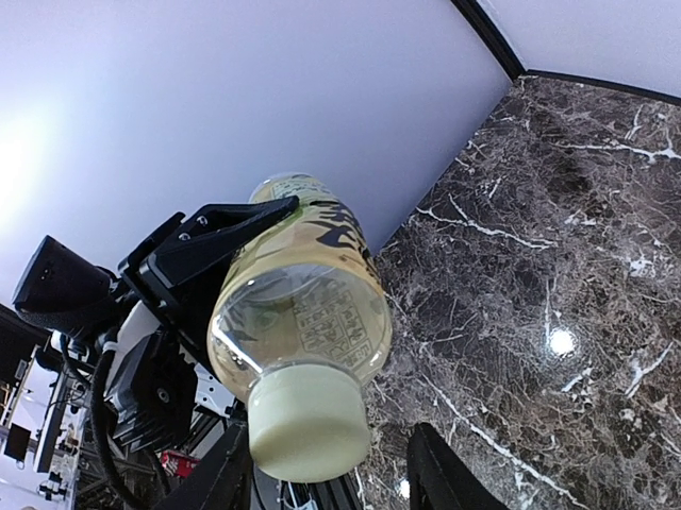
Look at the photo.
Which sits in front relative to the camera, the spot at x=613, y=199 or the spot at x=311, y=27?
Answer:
the spot at x=613, y=199
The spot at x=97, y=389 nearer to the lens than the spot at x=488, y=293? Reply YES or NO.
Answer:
YES
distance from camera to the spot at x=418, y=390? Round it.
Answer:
roughly 0.46 m
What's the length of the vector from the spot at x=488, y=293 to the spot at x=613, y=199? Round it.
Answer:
roughly 0.21 m
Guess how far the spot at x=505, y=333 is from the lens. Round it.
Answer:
roughly 0.40 m
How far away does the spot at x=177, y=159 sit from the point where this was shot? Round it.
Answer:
roughly 0.54 m
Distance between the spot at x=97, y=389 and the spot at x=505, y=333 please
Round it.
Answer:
roughly 0.42 m
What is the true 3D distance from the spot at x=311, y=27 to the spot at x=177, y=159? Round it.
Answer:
roughly 0.31 m
